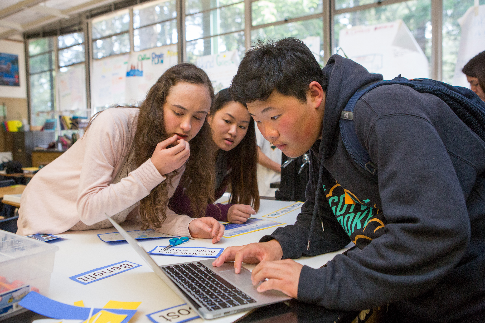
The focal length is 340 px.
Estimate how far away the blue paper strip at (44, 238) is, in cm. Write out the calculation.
Edges: (26, 236), (56, 238)
Real size ~ 10.0 cm
Size in pixels = sqrt((56 - 26)**2 + (238 - 236)**2) = 30 px
Depth = focal length * real size / size in pixels = 340 * 10.0 / 30 = 113.3 cm
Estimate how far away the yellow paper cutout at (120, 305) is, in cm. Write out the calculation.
Edges: (106, 304), (138, 305)
Real size ~ 6.3 cm
Size in pixels = sqrt((138 - 106)**2 + (305 - 304)**2) = 32 px
Depth = focal length * real size / size in pixels = 340 * 6.3 / 32 = 66.9 cm
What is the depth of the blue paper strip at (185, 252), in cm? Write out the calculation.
Edges: (152, 249), (221, 253)
Real size ~ 20.3 cm
Size in pixels = sqrt((221 - 152)**2 + (253 - 249)**2) = 69 px
Depth = focal length * real size / size in pixels = 340 * 20.3 / 69 = 100.0 cm
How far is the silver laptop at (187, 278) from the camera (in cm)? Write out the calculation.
Edges: (118, 231), (287, 295)
Real size ~ 36.5 cm
Size in pixels = sqrt((287 - 118)**2 + (295 - 231)**2) = 181 px
Depth = focal length * real size / size in pixels = 340 * 36.5 / 181 = 68.6 cm
